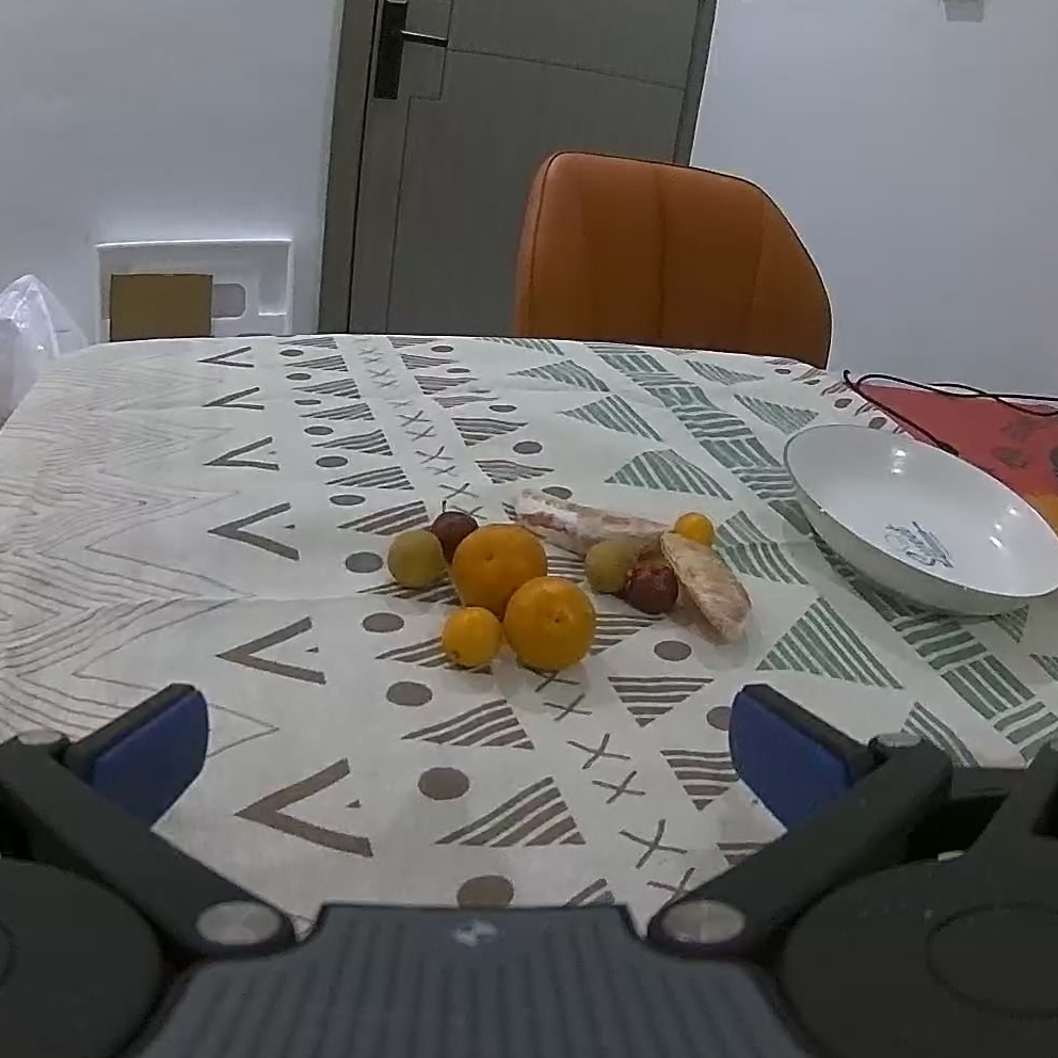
the small round orange fruit located at (548, 616) is the destination; in depth from the camera, the white plate located at (904, 510) goes closer
To place the small round orange fruit located at (548, 616) at the white plate located at (904, 510), the robot would have to move it horizontally to the right in the image.
